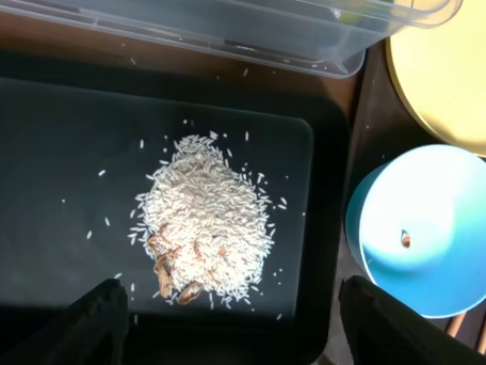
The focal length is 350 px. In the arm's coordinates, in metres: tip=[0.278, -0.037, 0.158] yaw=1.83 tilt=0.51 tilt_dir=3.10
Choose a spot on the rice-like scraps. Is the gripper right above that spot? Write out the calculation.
Rice-like scraps: pixel (206, 222)
Going straight down, the gripper lands at: (192, 225)
Gap right in the image ≈ 0.011 m
Gap up in the image ≈ 0.002 m
Image right, in the arm's axes = (cos(yaw), sin(yaw)) = (cos(1.83), sin(1.83)) = (-0.256, 0.967)
Image up, in the arm's axes = (-sin(yaw), cos(yaw)) = (-0.967, -0.256)
Move = gap right × image right + gap up × image up = 0.011 × (-0.256, 0.967) + 0.002 × (-0.967, -0.256) = (-0.005, 0.010) m
New position = tip + move = (0.278, -0.037) + (-0.005, 0.010) = (0.273, -0.027) m
Distance to move = √((-0.005)² + 0.010²) = 0.011 m
Lined up (within 0.02 m)? 0.011 < 0.02, so yes
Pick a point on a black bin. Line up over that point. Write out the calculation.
Black bin: pixel (26, 174)
Going straight down, the gripper lands at: (192, 225)
Gap right in the image ≈ -0.117 m
Gap up in the image ≈ 0.036 m
Image right, in the arm's axes = (cos(yaw), sin(yaw)) = (cos(1.83), sin(1.83)) = (-0.256, 0.967)
Image up, in the arm's axes = (-sin(yaw), cos(yaw)) = (-0.967, -0.256)
Move = gap right × image right + gap up × image up = -0.117 × (-0.256, 0.967) + 0.036 × (-0.967, -0.256) = (-0.005, -0.122) m
New position = tip + move = (0.278, -0.037) + (-0.005, -0.122) = (0.273, -0.159) m
Distance to move = √((-0.005)² + (-0.122)²) = 0.122 m
Lined up before the move (within 0.02 m)? 0.122 ≥ 0.02, so no
